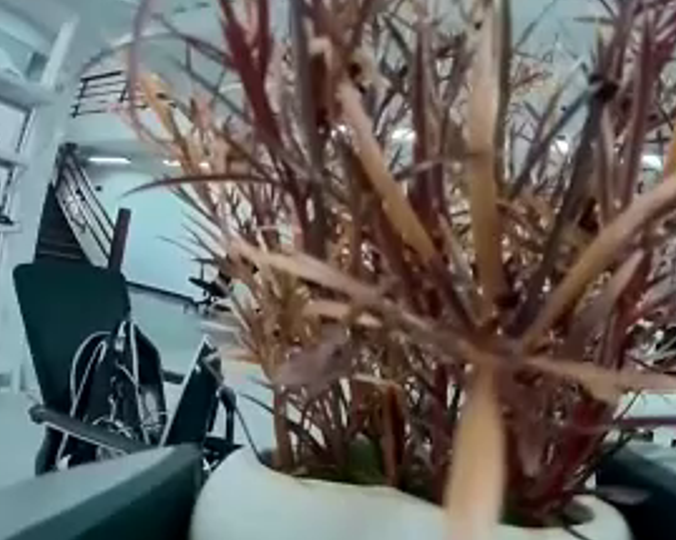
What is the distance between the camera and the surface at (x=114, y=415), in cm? 84.1 centimeters.
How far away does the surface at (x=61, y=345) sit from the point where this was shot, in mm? 896 millimeters.
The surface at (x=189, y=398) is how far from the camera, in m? 0.924 meters.
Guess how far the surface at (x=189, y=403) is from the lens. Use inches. 36.5 inches.
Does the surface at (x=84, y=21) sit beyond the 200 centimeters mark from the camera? Yep.
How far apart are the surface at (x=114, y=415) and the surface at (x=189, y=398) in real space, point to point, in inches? 7.4 inches.
